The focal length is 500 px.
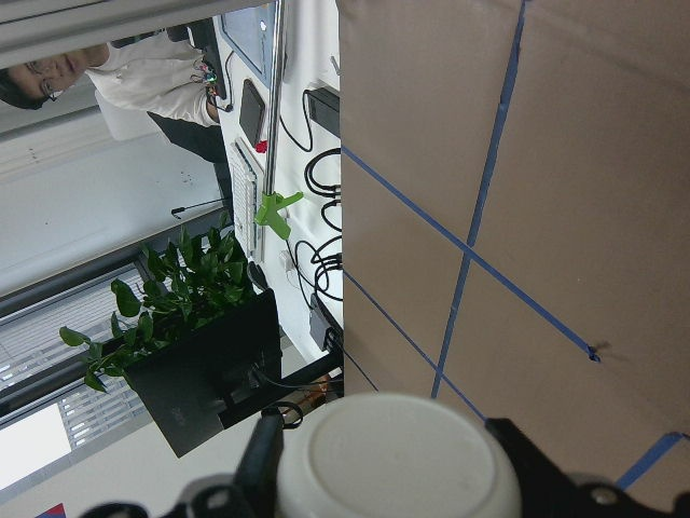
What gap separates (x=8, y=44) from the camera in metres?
0.362

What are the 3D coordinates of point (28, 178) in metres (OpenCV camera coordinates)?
(-2.045, -0.516, 3.206)

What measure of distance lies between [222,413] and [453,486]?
42.78 inches

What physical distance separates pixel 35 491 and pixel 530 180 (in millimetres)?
2781

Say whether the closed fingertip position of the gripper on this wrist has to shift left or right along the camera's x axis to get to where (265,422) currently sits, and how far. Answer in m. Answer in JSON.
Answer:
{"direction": "left", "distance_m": 0.036}

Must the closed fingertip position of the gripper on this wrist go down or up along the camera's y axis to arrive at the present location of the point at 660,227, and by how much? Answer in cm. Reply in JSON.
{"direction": "up", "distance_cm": 7.9}

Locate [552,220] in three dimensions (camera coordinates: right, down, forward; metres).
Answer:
(0.172, -0.032, 0.420)

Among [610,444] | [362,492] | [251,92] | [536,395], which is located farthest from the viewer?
[251,92]

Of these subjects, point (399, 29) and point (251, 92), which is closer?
point (399, 29)

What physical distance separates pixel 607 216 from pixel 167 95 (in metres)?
1.491

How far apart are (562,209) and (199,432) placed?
105.0 centimetres

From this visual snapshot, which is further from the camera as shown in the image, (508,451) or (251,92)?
(251,92)

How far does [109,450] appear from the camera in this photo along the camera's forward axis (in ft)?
8.229

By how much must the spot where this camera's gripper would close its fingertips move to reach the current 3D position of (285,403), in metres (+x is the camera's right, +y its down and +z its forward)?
(-0.176, 0.324, 1.169)

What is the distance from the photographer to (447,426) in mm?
128

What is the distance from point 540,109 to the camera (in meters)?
0.382

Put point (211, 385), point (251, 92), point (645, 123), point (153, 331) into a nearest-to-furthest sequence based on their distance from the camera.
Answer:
point (645, 123)
point (251, 92)
point (211, 385)
point (153, 331)

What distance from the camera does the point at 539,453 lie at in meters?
0.127

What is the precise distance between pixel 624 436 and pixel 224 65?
101.9 centimetres

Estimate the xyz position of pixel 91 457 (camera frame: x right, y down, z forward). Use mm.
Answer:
(-1264, 977, 2466)

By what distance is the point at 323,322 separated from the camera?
3.965ft

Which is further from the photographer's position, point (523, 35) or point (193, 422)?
point (193, 422)

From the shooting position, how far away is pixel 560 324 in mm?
464

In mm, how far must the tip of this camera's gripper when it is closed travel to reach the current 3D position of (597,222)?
298

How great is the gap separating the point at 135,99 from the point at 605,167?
1493 millimetres

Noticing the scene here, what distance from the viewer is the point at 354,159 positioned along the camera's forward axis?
0.651 metres

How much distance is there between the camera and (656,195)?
33.5 centimetres
